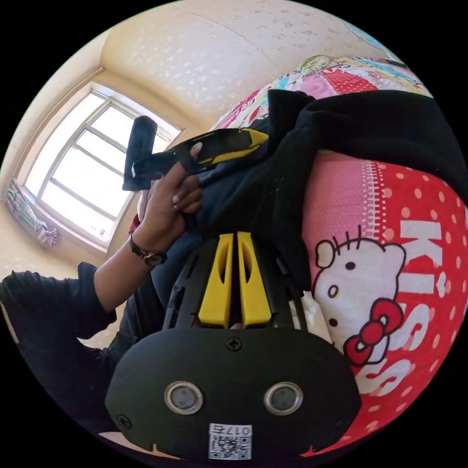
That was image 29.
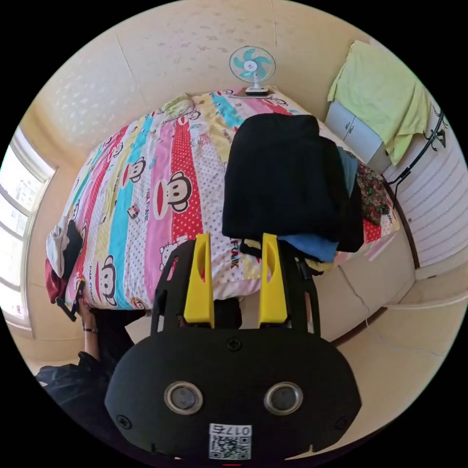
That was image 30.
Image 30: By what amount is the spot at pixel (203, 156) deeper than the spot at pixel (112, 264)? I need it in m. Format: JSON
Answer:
{"value_m": 0.118}
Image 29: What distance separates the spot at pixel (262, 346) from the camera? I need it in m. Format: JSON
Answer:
{"value_m": 0.043}
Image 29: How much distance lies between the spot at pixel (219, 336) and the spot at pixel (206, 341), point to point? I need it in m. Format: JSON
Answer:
{"value_m": 0.006}
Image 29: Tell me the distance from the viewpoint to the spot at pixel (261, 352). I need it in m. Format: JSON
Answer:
{"value_m": 0.041}
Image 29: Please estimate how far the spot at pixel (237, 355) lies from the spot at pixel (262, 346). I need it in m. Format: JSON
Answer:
{"value_m": 0.010}
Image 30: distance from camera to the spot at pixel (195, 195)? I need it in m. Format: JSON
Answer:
{"value_m": 0.485}
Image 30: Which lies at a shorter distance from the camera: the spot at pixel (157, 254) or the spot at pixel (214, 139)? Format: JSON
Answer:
{"value": "spot at pixel (157, 254)"}
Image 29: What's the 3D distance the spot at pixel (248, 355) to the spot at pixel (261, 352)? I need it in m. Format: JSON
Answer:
{"value_m": 0.005}
